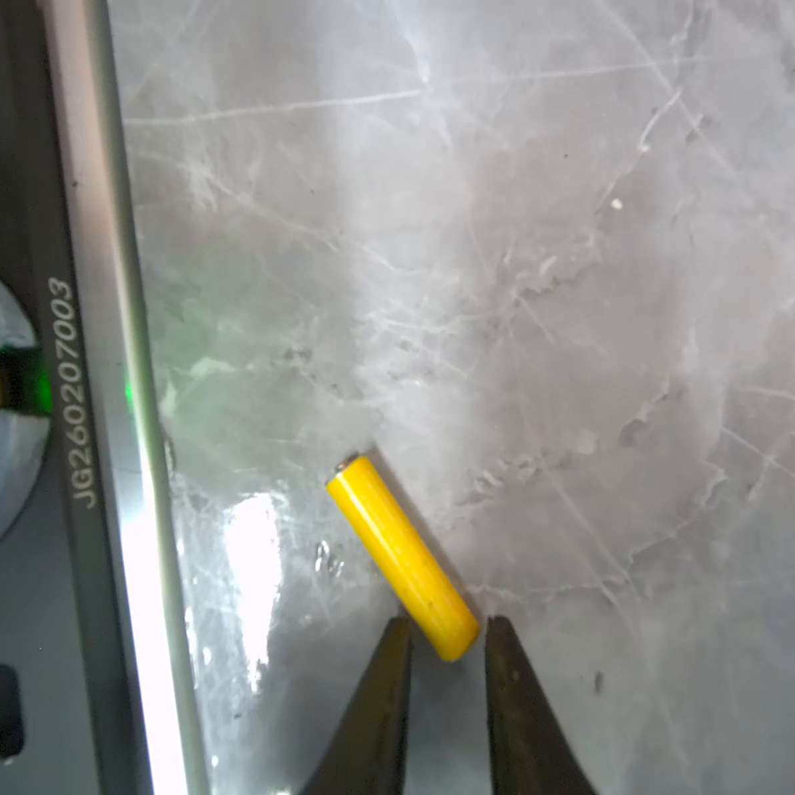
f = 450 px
estimated depth of the yellow battery @ (401, 555) ... 0.095 m
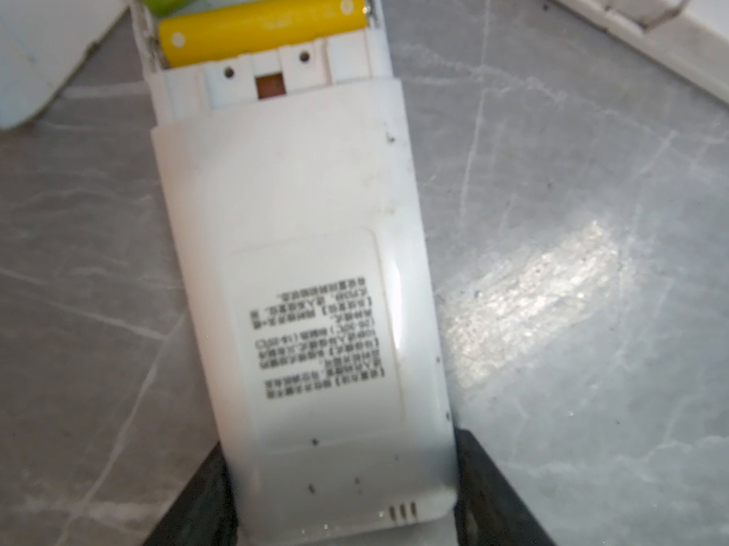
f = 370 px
estimated depth of the yellow battery @ (260, 31) ... 0.074 m
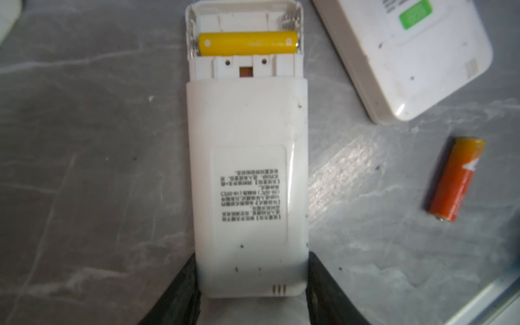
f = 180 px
estimated depth of the white remote @ (247, 169) ... 0.078 m
